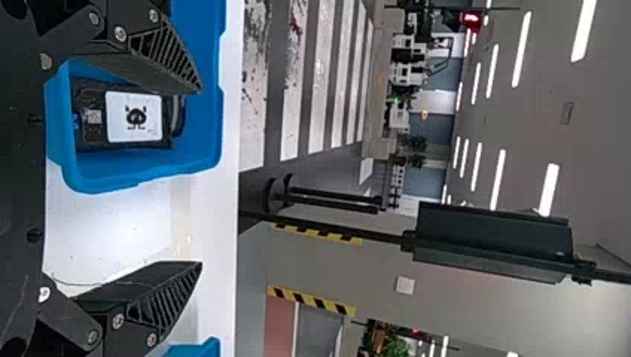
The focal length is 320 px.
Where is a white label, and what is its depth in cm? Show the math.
Location: (134, 109)
Edge pixels: (107, 117), (161, 117)
Span in pixels = 161 - 107 = 54 px
Real span: about 6.0 cm
Distance = focal length * real span / span in pixels = 320 * 6.0 / 54 = 35.6 cm
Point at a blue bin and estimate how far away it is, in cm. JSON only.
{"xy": [103, 171], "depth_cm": 33.6}
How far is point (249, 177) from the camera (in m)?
2.331
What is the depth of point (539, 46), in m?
4.768
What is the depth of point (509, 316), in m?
2.271
